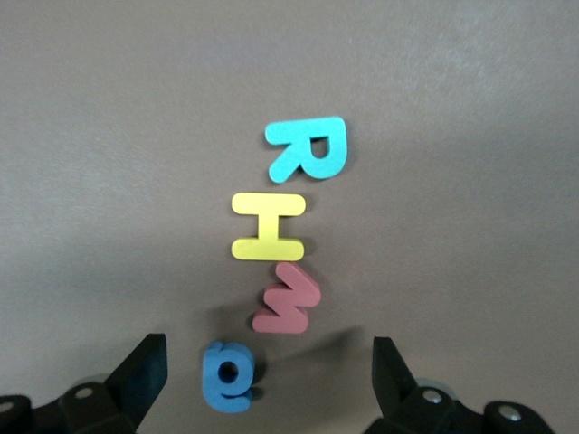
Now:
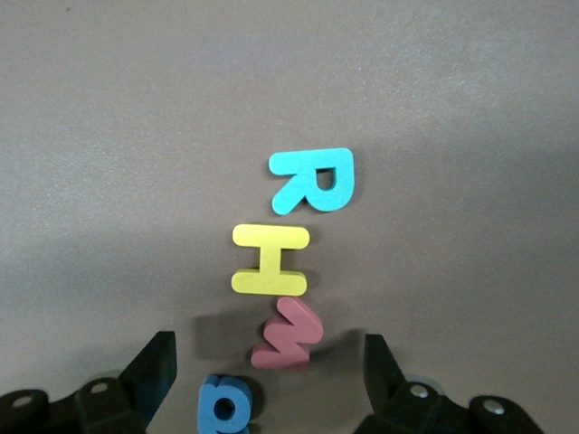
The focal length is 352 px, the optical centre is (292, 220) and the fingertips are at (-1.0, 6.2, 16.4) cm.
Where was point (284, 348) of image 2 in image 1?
[284, 312]
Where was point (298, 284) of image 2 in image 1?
[296, 249]
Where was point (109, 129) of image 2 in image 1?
[110, 104]
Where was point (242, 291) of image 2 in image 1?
[242, 258]
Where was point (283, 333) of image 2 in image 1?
[282, 297]
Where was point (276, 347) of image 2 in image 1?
[276, 311]
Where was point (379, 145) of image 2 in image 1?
[370, 114]
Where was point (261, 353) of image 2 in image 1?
[261, 317]
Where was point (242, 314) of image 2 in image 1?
[242, 281]
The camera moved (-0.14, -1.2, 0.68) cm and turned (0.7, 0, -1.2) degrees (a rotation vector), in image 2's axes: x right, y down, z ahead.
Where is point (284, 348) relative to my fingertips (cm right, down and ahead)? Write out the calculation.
Same point in image 1: (284, 312)
Lens distortion: small
Without the rotation = (284, 312) rotated by (-0.7, 0, 1.2) degrees = (282, 316)
Parallax in y = 316 - 348 = -32 px
Pixels from centre = 316 - 220 = 96 px
Depth = (focal length · move down - pixels from centre · move ahead) / parallax = (352 · (-1.2) - 96 · 0.68) / (-32) = (-422.4 - 65.28) / (-32) = -487.68 / (-32) = 15.2 cm
Right of the camera = (x - centre x) · depth / focal length = (284 - 292) · 15.2 / 352 = -0.3 cm
Down from the camera = (y - centre y) · depth / focal length = (348 - 220) · 15.2 / 352 = 5.5 cm
Offset = (right, down, depth) - fingertips = (-0.3, 5.5, 15.2) - (-1.0, 6.2, 16.4) = (0.7, -0.7, -1.2) cm
Between the fingers? yes
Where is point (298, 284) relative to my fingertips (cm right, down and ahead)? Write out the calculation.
Same point in image 1: (296, 249)
Lens distortion: small
Without the rotation = (296, 249) rotated by (-0.7, 0, 1.2) degrees = (295, 253)
Parallax in y = 253 - 284 = -31 px
Pixels from centre = 253 - 220 = 33 px
Depth = (focal length · move down - pixels from centre · move ahead) / parallax = (352 · (-1.2) - 33 · 0.68) / (-31) = (-422.4 - 22.44) / (-31) = -444.84 / (-31) = 14.3 cm
Right of the camera = (x - centre x) · depth / focal length = (298 - 292) · 14.3 / 352 = 0.2 cm
Down from the camera = (y - centre y) · depth / focal length = (284 - 220) · 14.3 / 352 = 2.6 cm
Offset = (right, down, depth) - fingertips = (0.2, 2.6, 14.3) - (-1.0, 6.2, 16.4) = (1.2, -3.6, -2.1) cm
Between the fingers? no
